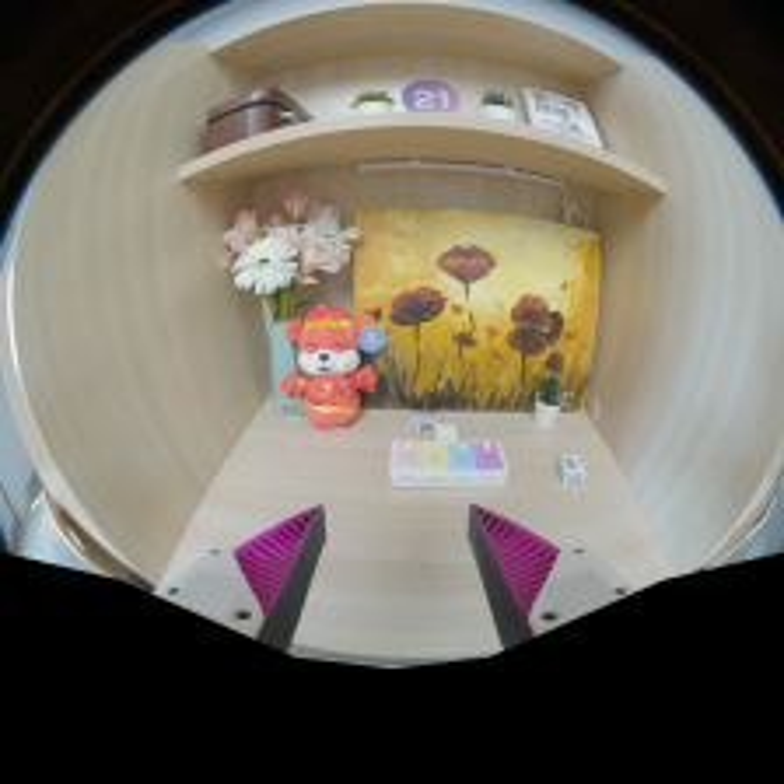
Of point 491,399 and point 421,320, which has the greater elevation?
Point 421,320
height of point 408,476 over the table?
Approx. 2.9 cm
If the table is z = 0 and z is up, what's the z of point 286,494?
Approx. 0.0 cm
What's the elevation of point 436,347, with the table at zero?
Approx. 13.4 cm
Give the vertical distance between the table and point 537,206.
Approx. 41.9 cm
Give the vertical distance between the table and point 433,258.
Approx. 29.6 cm
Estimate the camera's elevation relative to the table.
Approx. 36.7 cm
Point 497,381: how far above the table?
Approx. 7.1 cm
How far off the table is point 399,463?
Approx. 3.8 cm
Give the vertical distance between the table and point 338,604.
Approx. 0.0 cm
